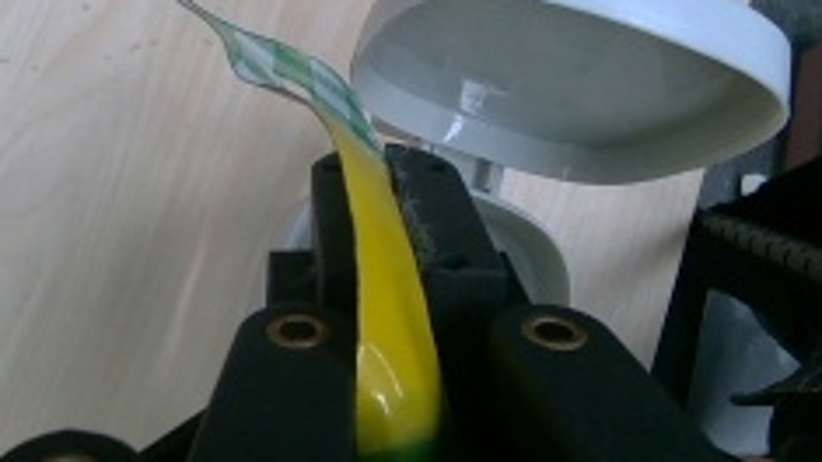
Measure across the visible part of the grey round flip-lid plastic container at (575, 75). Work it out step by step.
Actual span ≈ 7.3 cm
Edge pixels: (375, 7), (782, 123)
Apparent span = √((782 − 375)² + (123 − 7)²) = 423 px
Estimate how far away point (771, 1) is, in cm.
110.6
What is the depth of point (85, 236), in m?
0.270
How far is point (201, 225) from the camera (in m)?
0.278
